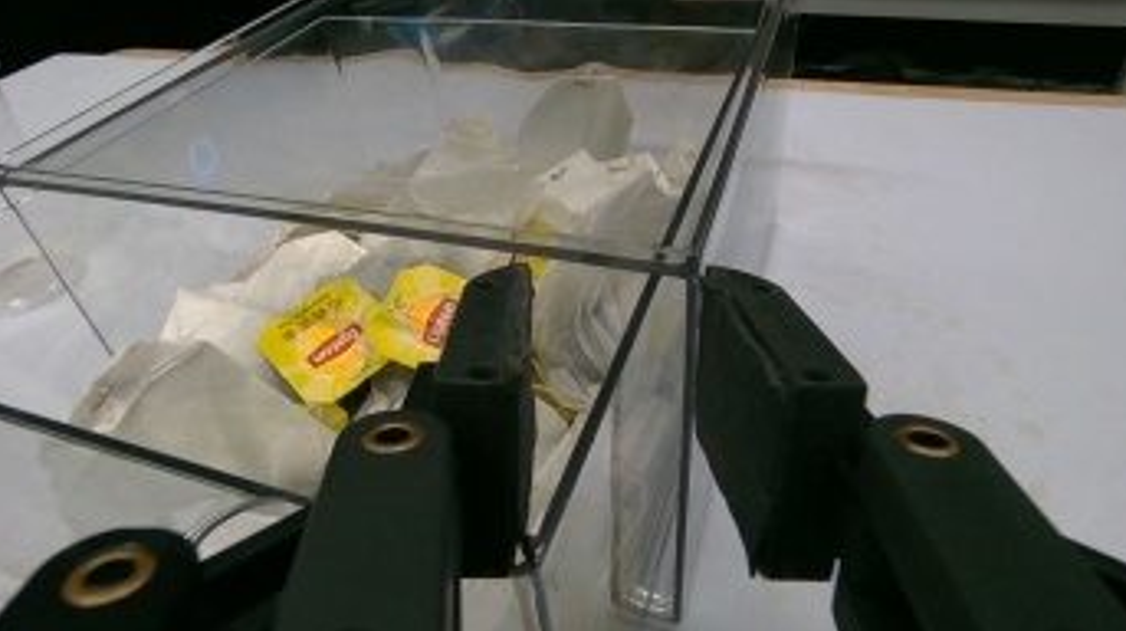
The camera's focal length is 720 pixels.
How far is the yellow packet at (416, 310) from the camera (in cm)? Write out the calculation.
Actual size: about 2.3 cm
Endpoints: (398, 358), (434, 267)
Apparent size = sqrt((434 - 398)^2 + (358 - 267)^2) = 98 px
Distance from the camera = focal length * actual size / apparent size = 720 * 2.3 / 98 = 16.9 cm
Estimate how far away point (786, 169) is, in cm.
33.6
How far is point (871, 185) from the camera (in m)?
0.318
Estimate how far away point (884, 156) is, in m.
0.337
